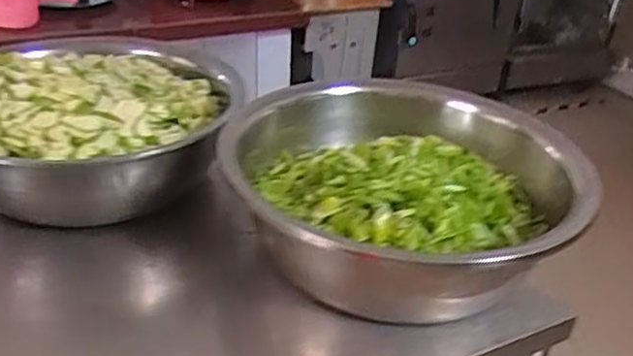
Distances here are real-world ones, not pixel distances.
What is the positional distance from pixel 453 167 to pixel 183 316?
0.469 m

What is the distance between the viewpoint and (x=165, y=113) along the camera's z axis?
1.212 meters

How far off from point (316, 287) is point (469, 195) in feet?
0.872

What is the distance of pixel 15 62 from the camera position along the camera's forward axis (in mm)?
1259

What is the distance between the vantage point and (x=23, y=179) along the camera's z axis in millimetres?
1045

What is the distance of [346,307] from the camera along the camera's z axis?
101.2 cm

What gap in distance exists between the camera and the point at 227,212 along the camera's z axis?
1190 millimetres

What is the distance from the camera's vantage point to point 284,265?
0.983 metres

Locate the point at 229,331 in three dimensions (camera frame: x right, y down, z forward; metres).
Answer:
(-0.132, 0.232, 1.032)

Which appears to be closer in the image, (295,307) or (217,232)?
(295,307)

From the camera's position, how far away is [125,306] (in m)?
1.032

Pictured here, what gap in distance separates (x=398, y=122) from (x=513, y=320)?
45.6 cm

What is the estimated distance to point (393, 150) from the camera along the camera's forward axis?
3.521 ft

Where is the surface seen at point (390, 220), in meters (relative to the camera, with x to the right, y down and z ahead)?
(0.106, 0.061, 0.994)

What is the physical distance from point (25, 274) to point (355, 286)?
549mm

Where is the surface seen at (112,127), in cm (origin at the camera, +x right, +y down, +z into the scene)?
(-33.8, -8.4, 113.0)

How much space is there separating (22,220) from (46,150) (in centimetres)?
13.8

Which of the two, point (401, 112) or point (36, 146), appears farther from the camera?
point (401, 112)

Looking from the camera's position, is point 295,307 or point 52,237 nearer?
point 295,307

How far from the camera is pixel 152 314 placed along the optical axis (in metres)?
1.031

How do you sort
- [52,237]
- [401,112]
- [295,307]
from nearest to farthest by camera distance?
[295,307], [52,237], [401,112]

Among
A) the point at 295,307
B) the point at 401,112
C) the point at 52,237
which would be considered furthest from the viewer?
the point at 401,112

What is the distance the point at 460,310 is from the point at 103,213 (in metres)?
0.589
